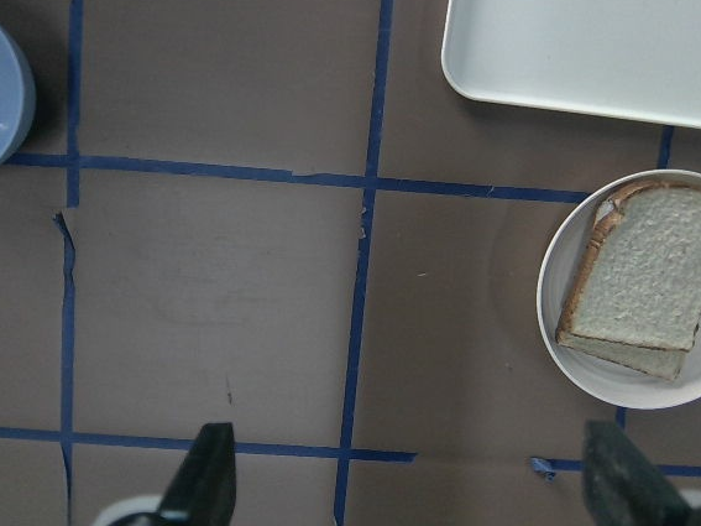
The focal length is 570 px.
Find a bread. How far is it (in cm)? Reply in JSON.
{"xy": [654, 260], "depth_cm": 44.2}
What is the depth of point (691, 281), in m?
0.447
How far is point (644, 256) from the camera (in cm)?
44.1
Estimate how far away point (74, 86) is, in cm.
45.3
